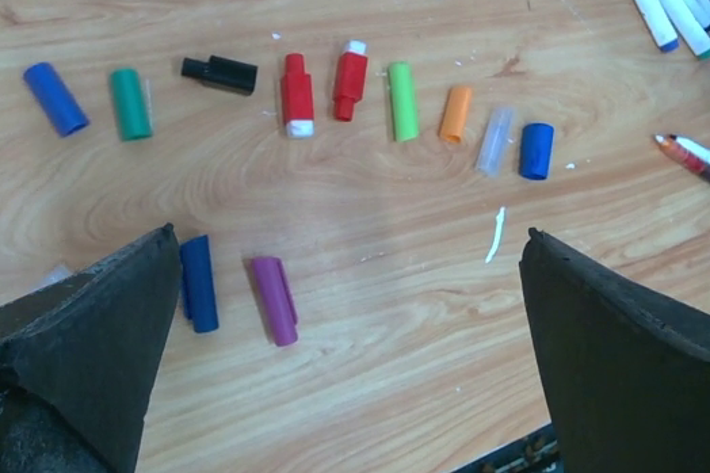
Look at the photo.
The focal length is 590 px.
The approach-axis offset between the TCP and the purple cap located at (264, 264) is 5.6 cm.
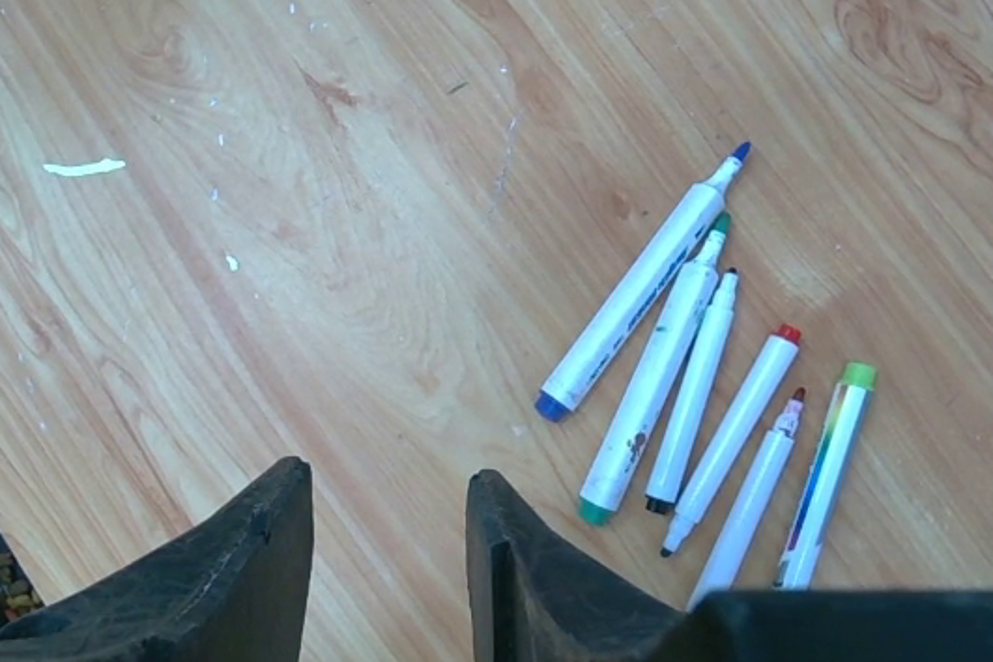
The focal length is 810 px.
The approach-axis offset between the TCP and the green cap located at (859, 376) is 8.4 cm.
